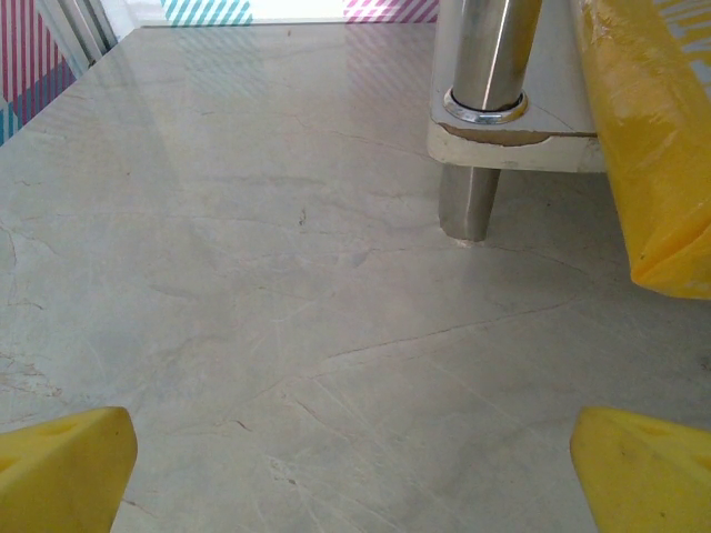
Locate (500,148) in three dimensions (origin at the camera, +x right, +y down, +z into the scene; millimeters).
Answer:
(54, -43, 156)

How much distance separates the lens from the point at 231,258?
21.0 cm

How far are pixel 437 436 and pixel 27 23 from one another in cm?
47.2

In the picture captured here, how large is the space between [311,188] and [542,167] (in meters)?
0.123

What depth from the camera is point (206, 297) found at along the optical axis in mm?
195

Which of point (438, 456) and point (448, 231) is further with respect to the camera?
point (448, 231)

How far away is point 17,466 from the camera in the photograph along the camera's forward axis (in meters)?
0.066

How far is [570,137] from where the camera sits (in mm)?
149

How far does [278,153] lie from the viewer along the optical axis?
26.4cm

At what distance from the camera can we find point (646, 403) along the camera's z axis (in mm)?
151

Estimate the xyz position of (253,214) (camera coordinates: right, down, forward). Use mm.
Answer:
(-50, -28, 229)

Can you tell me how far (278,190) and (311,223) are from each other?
35 millimetres

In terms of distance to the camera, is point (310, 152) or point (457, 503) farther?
point (310, 152)

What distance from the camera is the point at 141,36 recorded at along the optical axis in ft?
1.331

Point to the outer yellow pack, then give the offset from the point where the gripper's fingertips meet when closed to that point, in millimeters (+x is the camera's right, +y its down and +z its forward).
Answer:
(650, 146), offset (76, -66, 17)

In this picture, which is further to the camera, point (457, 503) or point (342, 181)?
point (342, 181)

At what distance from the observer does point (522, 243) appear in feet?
0.669

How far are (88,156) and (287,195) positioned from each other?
0.143 metres
